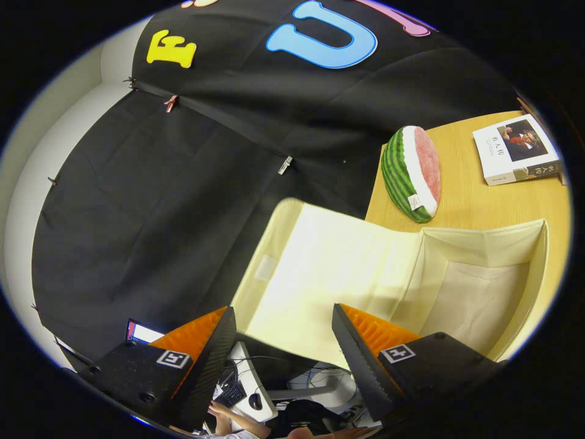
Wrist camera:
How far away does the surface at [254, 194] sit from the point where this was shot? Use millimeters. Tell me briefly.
In this image, the depth of the surface at [254, 194] is roughly 947 millimeters.
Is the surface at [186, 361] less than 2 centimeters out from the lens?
no
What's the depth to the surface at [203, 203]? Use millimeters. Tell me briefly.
From the lens, the surface at [203, 203] is about 850 millimeters away.
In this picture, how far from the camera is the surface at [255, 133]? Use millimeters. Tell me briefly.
Measured from the camera, the surface at [255, 133] is 933 millimeters away.
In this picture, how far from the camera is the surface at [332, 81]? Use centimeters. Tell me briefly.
Along the camera's viewing axis, the surface at [332, 81] is 53.0 centimeters out.
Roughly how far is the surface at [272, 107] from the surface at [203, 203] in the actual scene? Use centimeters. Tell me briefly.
The surface at [203, 203] lies at a distance from the surface at [272, 107] of about 59.2 centimeters.
